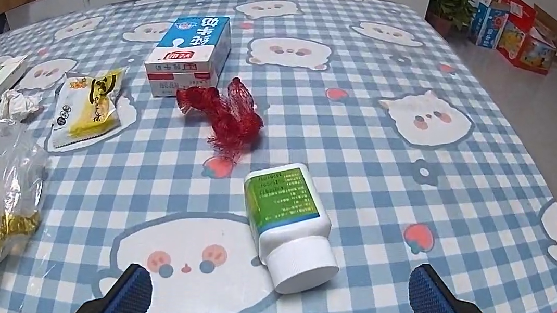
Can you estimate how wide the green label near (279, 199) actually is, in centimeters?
3.6 cm

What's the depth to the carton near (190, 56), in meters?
0.274 m

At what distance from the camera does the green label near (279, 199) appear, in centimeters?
17.6 cm

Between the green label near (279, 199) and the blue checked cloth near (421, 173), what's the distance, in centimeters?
14.0 cm

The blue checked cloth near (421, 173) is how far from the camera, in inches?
9.9 in

